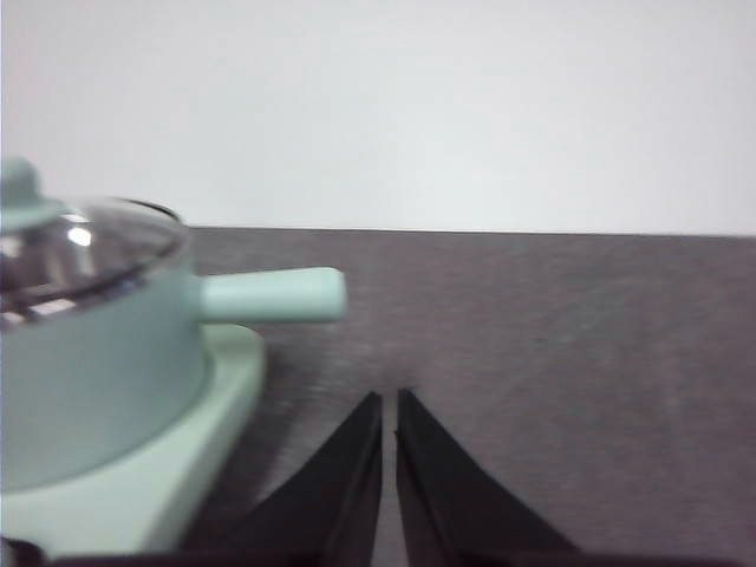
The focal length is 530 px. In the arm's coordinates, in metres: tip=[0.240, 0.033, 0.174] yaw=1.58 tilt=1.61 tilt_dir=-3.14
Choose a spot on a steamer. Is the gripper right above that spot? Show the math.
Steamer: pixel (89, 367)
Spot straight below the gripper: below the picture
Error right in the picture ≈ -0.137 m
Error up in the picture ≈ 0.107 m
Picture right, in the arm's axes = (cos(yaw), sin(yaw)) = (cos(1.58), sin(1.58)) = (-0.009, 1.000)
Picture up, in the arm's axes = (-sin(yaw), cos(yaw)) = (-1.000, -0.009)
Move = error right × picture right + error up × picture up = -0.137 × (-0.009, 1.000) + 0.107 × (-1.000, -0.009) = (-0.106, -0.138) m
New position = tip + move = (0.240, 0.033) + (-0.106, -0.138) = (0.134, -0.105) m
Distance to move = √((-0.106)² + (-0.138)²) = 0.174 m
Lined up (within 0.02 m)? 0.174 ≥ 0.02, so no
